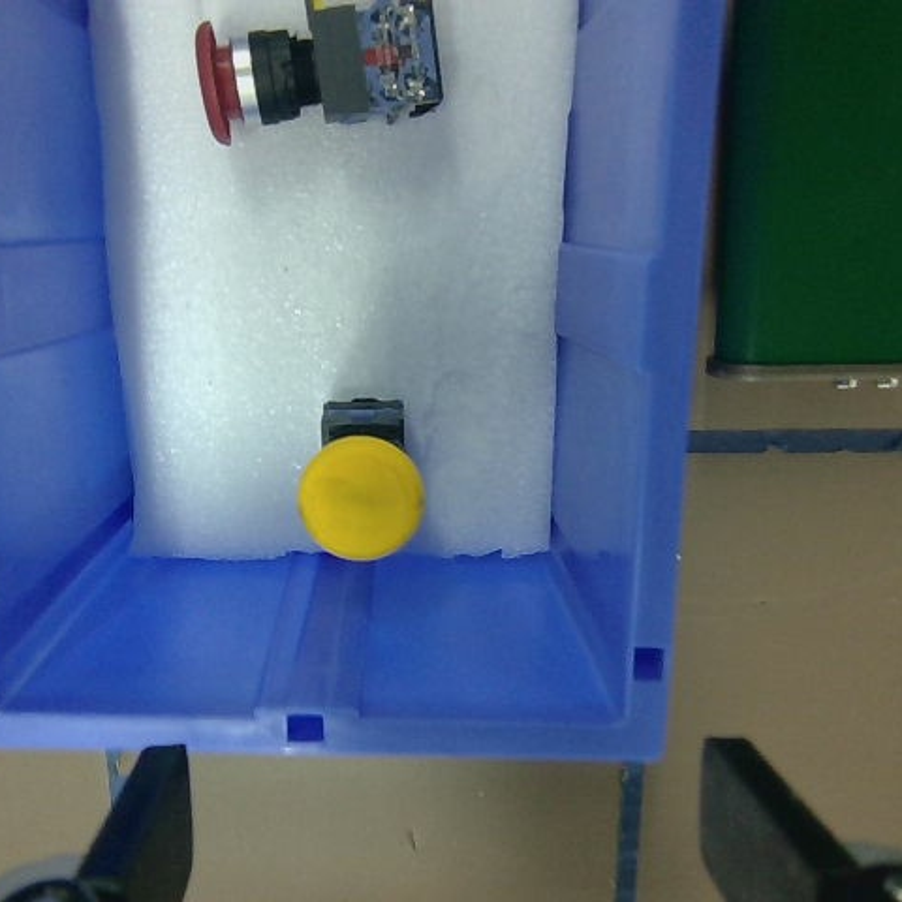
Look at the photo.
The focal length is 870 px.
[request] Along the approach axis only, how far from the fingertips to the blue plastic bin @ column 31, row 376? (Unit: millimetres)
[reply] 114 mm
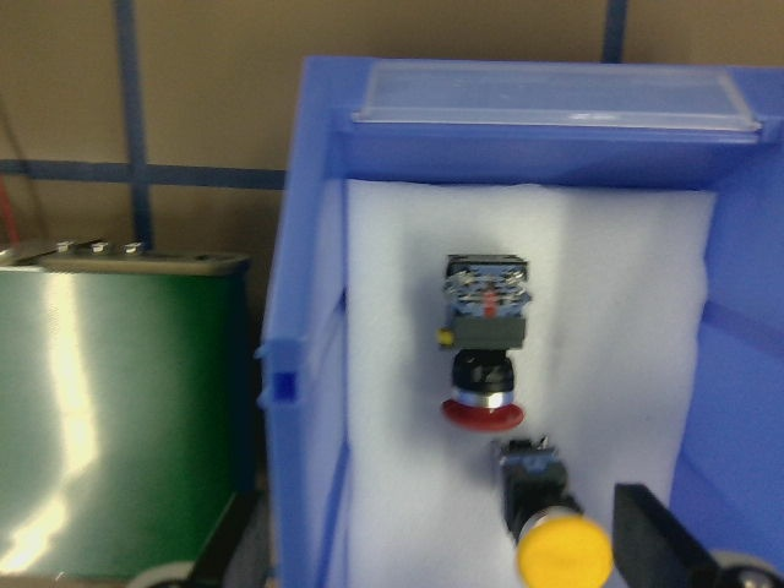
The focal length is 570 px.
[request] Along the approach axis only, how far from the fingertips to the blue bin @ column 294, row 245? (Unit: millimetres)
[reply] 33 mm
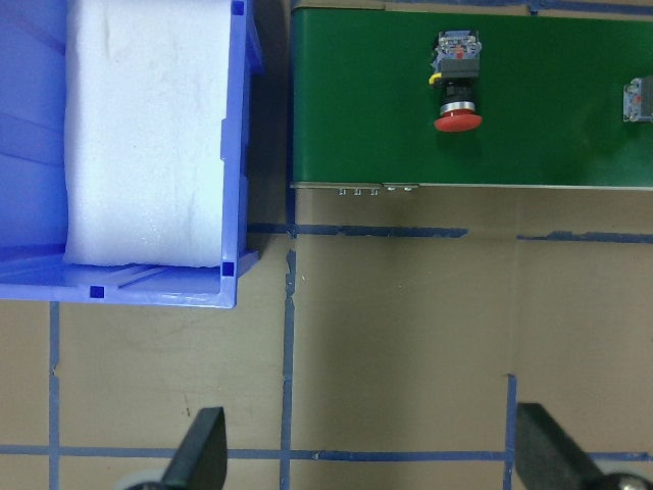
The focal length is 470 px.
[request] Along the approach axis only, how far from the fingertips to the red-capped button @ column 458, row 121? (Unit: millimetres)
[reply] 249 mm
